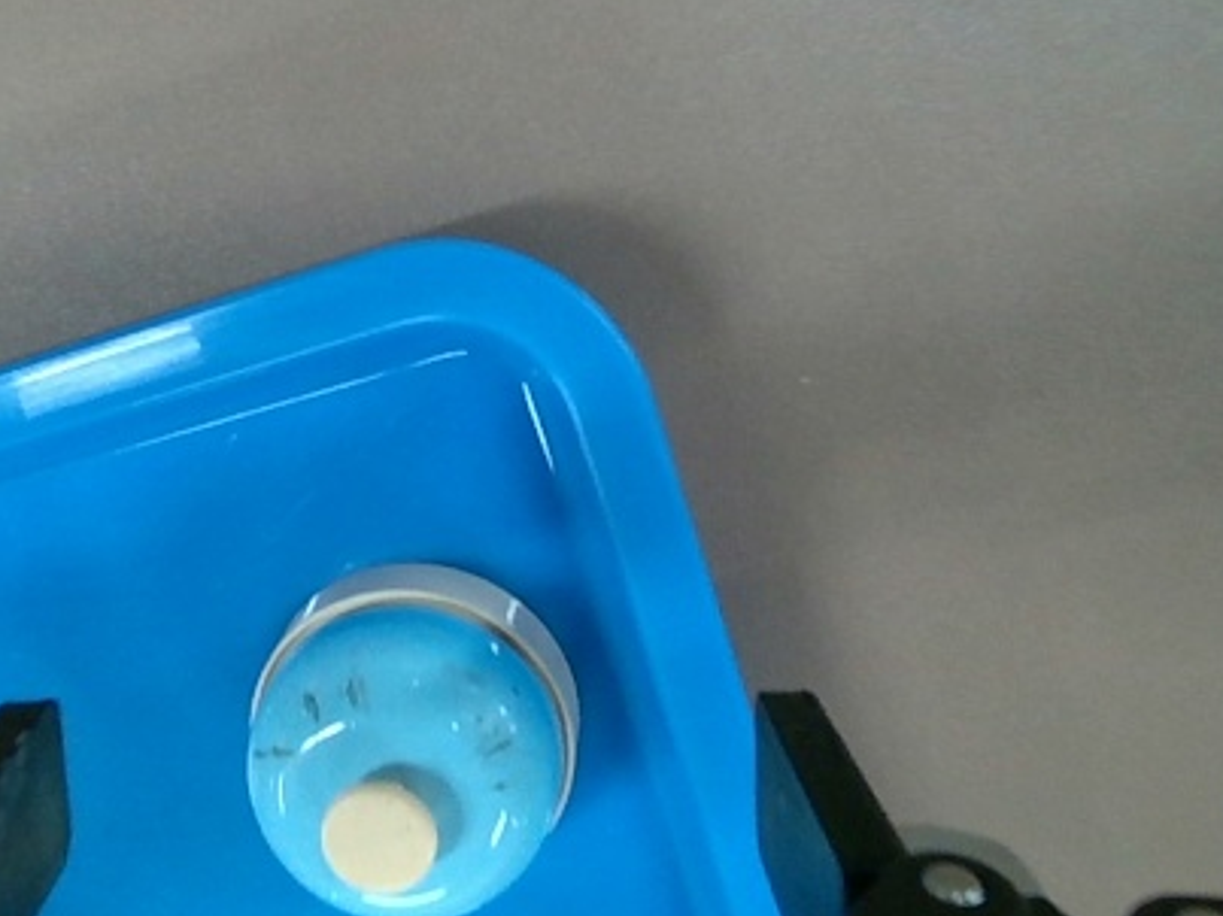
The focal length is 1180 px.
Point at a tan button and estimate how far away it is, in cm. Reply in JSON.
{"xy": [380, 832], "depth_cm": 19.8}
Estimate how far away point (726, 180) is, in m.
0.219
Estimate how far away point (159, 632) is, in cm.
24.4
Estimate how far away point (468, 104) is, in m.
0.223
